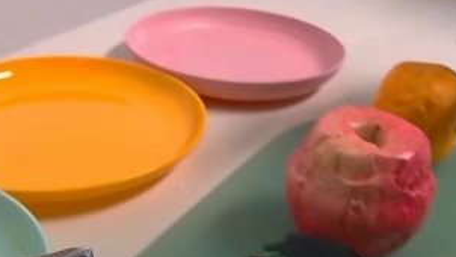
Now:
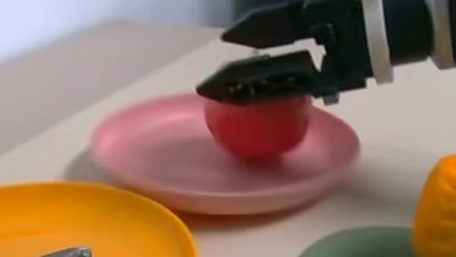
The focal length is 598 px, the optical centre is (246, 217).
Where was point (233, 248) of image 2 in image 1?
[236, 120]
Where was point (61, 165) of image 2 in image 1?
[104, 49]
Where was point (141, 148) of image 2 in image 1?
[170, 43]
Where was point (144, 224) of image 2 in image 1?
[170, 93]
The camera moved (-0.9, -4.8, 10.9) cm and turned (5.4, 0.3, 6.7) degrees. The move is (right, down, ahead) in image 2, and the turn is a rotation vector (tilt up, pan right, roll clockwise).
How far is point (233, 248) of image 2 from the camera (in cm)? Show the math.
In image 1: (236, 120)
Lens distortion: small
Corrected for the turn = (236, 120) rotated by (-5.4, -0.3, -6.7) degrees = (225, 179)
Parallax in y = 179 - 248 = -69 px
Pixels from centre = 179 - 217 = -38 px
Depth = (focal length · move down - pixels from centre · move ahead) / parallax = (598 · (-4.8) - (-38) · 10.9) / (-69) = (-2870.4 - (-414.2)) / (-69) = -2456.2 / (-69) = 35.6 cm
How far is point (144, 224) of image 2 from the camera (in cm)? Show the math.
In image 1: (170, 93)
Lens distortion: small
Corrected for the turn = (170, 93) rotated by (-5.4, -0.3, -6.7) degrees = (157, 160)
Parallax in y = 160 - 224 = -64 px
Pixels from centre = 160 - 217 = -57 px
Depth = (focal length · move down - pixels from centre · move ahead) / parallax = (598 · (-4.8) - (-57) · 10.9) / (-64) = (-2870.4 - (-621.3)) / (-64) = -2249.1 / (-64) = 35.1 cm
